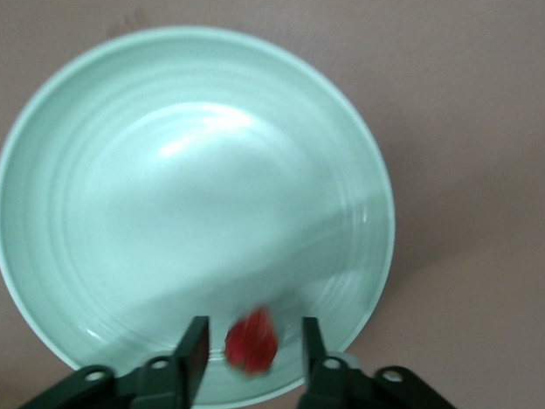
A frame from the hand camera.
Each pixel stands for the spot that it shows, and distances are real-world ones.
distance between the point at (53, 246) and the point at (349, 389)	6 inches
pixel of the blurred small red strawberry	(251, 343)
